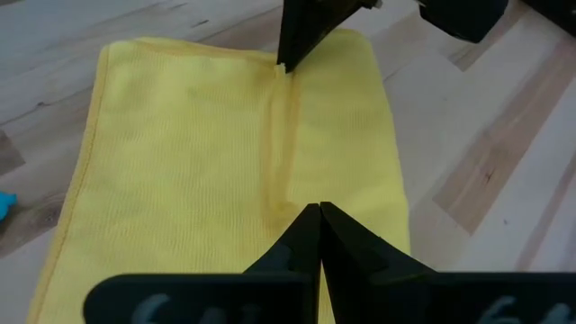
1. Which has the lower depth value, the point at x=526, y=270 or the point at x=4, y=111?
the point at x=4, y=111
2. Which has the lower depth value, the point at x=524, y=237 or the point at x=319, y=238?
the point at x=319, y=238
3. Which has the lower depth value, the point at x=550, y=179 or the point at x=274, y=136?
the point at x=274, y=136
